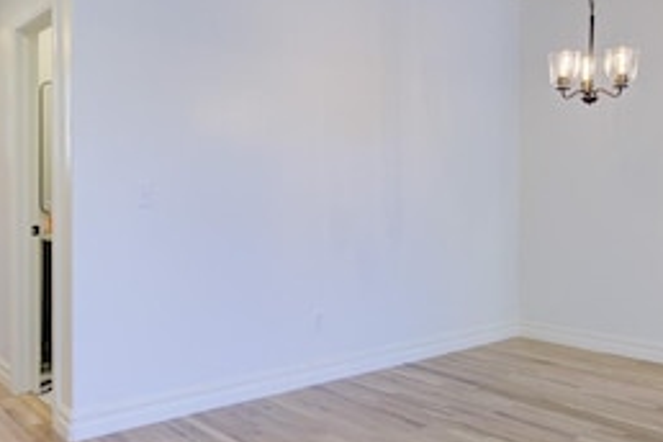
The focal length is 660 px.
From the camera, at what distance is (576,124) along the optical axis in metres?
5.38

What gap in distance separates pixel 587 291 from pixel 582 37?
203 cm

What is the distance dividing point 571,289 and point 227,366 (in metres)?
3.00

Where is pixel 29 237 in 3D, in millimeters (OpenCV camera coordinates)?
(-1885, 95, 4057)

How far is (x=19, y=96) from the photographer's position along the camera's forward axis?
4.05 metres

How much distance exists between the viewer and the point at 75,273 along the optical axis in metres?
3.28

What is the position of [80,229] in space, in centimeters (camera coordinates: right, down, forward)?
(-127, 4, 329)

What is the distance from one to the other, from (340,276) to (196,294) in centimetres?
110

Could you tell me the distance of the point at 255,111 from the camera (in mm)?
3968

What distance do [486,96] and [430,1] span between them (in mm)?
962

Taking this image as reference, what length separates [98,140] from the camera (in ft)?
10.9

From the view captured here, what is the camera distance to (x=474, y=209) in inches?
214

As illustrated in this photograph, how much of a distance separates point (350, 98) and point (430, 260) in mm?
1414

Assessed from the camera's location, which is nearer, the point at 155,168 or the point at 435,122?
the point at 155,168

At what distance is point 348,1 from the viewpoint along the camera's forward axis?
174 inches

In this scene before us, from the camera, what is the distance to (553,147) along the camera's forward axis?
18.2 feet

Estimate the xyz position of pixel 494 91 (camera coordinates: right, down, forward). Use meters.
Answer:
(1.35, -1.10, 5.56)

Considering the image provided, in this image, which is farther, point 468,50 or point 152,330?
point 468,50

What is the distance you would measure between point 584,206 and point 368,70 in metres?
2.13

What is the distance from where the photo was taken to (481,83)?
17.9ft

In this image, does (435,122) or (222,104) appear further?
(435,122)
